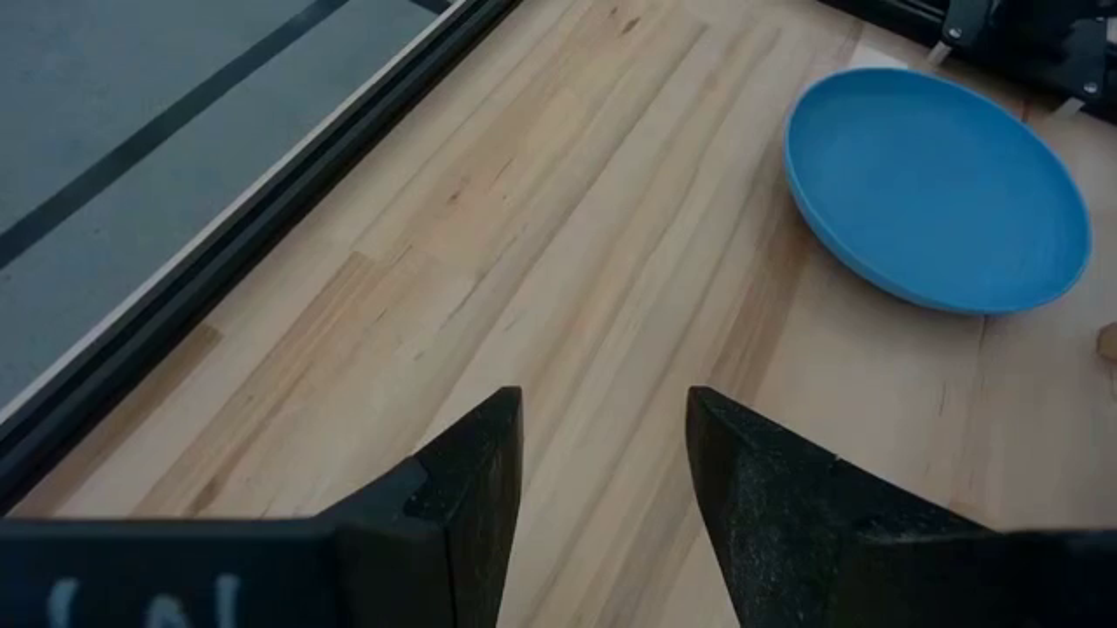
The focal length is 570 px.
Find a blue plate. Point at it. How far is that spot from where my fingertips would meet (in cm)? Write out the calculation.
Where the fingertips would meet: pixel (615, 419), depth ≈ 11.0 cm
Blue plate: pixel (936, 192), depth ≈ 37.8 cm
Forward = object depth − fingertip depth = 37.8 − 11.0 = 26.8 cm
Right of the fingertips ≈ 24.2 cm
Down from the fingertips ≈ -10.5 cm
Distance = √(forward² + right² + down²) = √(26.8² + 24.2² + (-10.5)²) = 37.6 cm
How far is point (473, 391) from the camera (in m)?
0.287
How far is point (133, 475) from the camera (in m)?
0.251
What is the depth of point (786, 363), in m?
0.314
